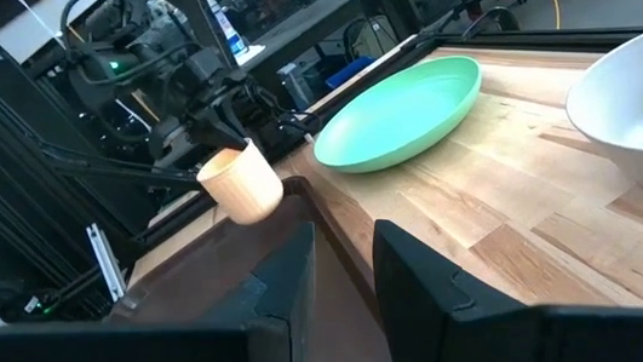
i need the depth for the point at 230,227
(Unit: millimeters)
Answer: 631
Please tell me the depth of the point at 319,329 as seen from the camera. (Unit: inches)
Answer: 13.9
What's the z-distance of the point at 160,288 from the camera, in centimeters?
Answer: 59.8
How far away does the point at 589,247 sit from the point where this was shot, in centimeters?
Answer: 27.8
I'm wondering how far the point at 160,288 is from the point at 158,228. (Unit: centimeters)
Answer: 23.3
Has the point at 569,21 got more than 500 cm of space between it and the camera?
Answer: no
